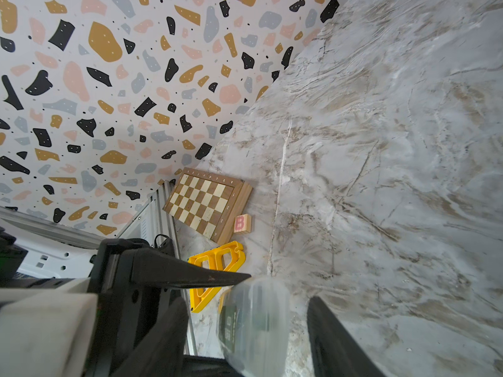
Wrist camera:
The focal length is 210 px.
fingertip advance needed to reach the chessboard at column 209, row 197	33 centimeters
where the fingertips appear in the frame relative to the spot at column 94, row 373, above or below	above
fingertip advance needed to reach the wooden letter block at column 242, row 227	25 centimeters
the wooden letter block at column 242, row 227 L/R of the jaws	left
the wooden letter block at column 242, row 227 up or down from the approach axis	down
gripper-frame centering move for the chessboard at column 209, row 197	left: 9 centimeters, down: 13 centimeters
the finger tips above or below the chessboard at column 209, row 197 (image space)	below
